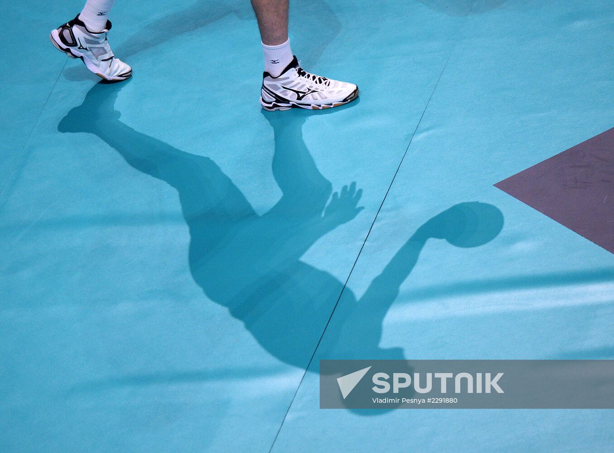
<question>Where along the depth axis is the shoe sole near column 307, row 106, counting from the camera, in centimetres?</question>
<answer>251.5</answer>
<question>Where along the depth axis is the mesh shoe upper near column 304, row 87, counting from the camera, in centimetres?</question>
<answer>248.6</answer>
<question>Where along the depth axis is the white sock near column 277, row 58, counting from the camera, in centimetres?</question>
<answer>243.3</answer>
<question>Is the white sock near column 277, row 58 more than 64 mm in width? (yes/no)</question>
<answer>Yes</answer>
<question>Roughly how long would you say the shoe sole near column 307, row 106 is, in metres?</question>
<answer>0.306</answer>
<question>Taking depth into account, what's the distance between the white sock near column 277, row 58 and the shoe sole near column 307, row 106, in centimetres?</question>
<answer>18.6</answer>
